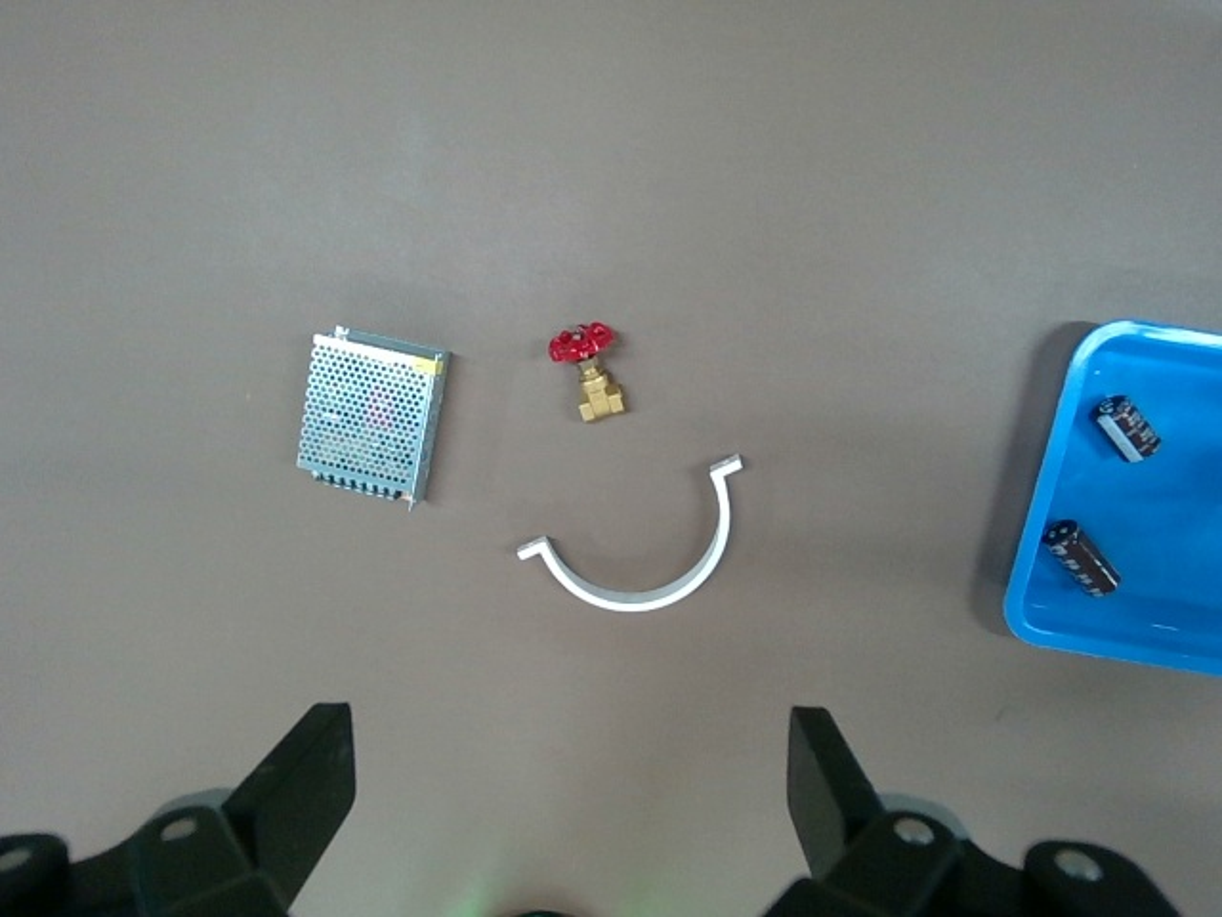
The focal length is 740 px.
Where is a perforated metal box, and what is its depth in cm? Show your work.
Location: (375, 386)
Endpoints: (356, 489), (383, 337)
Size in the image = sqrt((383 - 356)^2 + (489 - 337)^2) = 154 px
Physical size ≈ 12.7 cm
Distance = focal length * physical size / size in the image = 740 * 12.7 / 154 = 61.0 cm
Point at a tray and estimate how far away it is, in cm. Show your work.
Location: (1152, 514)
Endpoints: (1110, 656), (1160, 326)
Size in the image = sqrt((1160 - 1110)^2 + (656 - 326)^2) = 334 px
Physical size ≈ 26.3 cm
Distance = focal length * physical size / size in the image = 740 * 26.3 / 334 = 58.3 cm
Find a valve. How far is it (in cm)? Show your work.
Location: (579, 344)
Endpoints: (576, 328), (605, 415)
Size in the image = sqrt((605 - 576)^2 + (415 - 328)^2) = 92 px
Physical size ≈ 7.1 cm
Distance = focal length * physical size / size in the image = 740 * 7.1 / 92 = 57.1 cm
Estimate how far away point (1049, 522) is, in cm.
60.2
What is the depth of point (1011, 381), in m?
0.588
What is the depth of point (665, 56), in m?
0.556
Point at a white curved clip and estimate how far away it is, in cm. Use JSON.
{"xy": [592, 593], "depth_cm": 62.5}
